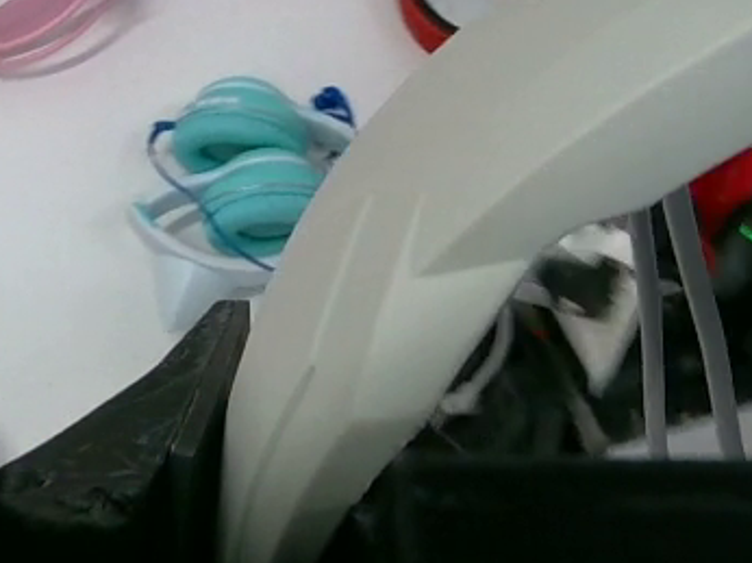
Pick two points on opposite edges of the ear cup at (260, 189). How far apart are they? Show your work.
True size: about 7.3 cm
Endpoints: (225, 251), (283, 152)
Size in the image = sqrt((283 - 225)^2 + (251 - 152)^2) = 115 px
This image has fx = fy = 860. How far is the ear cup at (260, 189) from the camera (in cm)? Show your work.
Distance from the camera = focal length * true size / size in the image = 860 * 7.3 / 115 = 54.6 cm
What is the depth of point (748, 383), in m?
0.329
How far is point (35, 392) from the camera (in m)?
0.538
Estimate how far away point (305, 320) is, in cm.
7.7
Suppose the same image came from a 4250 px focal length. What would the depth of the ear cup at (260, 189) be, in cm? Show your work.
Distance from the camera = focal length * true size / size in the image = 4250 * 7.3 / 115 = 269.8 cm
